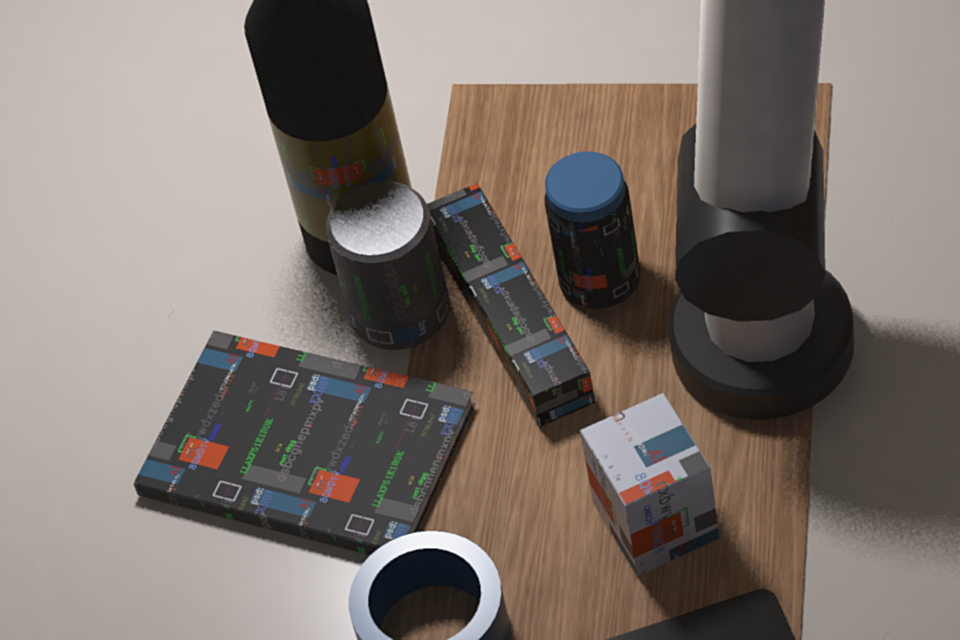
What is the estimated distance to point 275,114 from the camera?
2.072 meters

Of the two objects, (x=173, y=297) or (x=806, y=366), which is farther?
(x=173, y=297)

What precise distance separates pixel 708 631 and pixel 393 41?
609mm

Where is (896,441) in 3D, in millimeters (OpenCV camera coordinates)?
(287, 84, 2044)

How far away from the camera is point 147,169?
7.508ft

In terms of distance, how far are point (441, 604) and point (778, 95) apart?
0.431 meters

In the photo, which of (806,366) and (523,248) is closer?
(806,366)

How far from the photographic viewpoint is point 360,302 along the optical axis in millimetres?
2106

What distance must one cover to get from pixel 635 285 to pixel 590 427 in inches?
7.71

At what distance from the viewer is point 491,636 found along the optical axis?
1.947 metres

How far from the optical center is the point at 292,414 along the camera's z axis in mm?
2105

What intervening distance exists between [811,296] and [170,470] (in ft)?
1.547

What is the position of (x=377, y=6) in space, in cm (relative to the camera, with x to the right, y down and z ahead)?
(-8.2, -25.0, 236.2)

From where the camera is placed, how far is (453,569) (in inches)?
78.59

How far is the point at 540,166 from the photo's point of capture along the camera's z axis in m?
2.235

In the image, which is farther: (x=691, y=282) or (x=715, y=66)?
(x=691, y=282)

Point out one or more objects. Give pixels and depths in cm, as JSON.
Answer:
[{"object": "book", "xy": [305, 444], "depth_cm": 208.8}, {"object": "can", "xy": [388, 265], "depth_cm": 206.5}]

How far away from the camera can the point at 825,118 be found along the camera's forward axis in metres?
2.226
